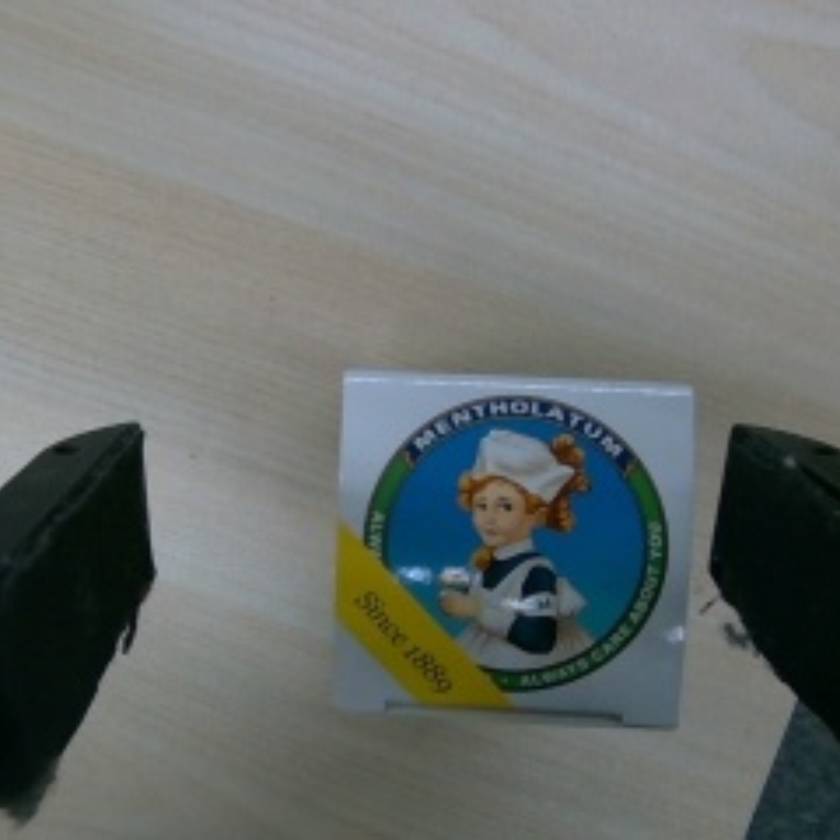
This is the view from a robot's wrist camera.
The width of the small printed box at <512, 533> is 4cm.
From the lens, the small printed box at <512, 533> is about 10cm away.
